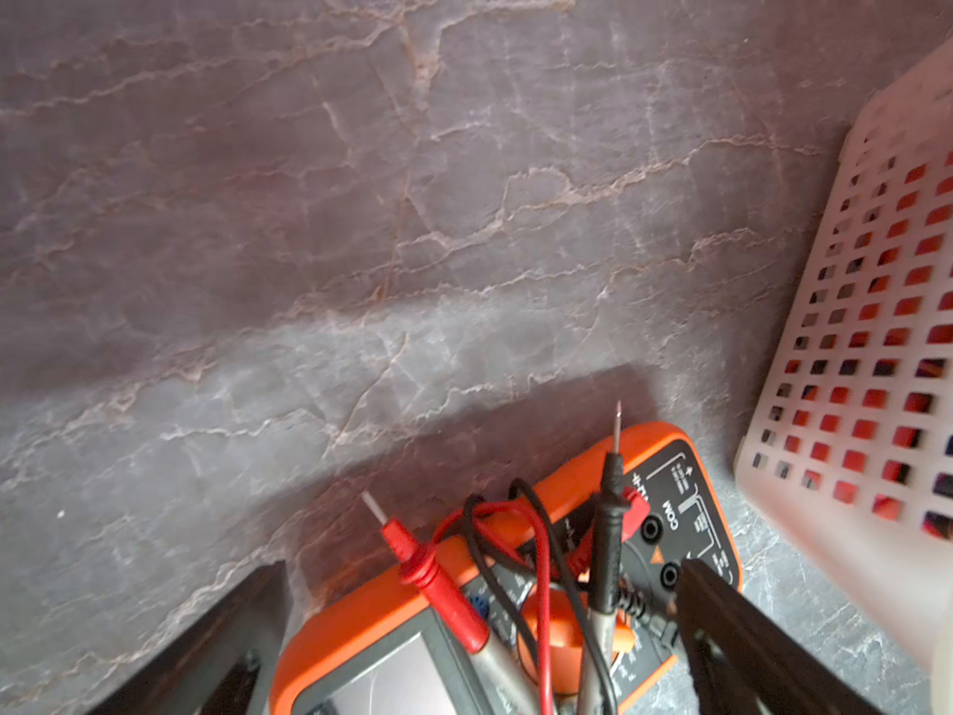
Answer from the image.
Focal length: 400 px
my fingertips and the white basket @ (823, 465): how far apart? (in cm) roughly 13.5 centimeters
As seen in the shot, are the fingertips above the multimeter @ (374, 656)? yes
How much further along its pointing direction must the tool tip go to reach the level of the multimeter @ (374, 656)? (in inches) roughly 0.3 inches
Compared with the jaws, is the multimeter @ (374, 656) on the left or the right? left
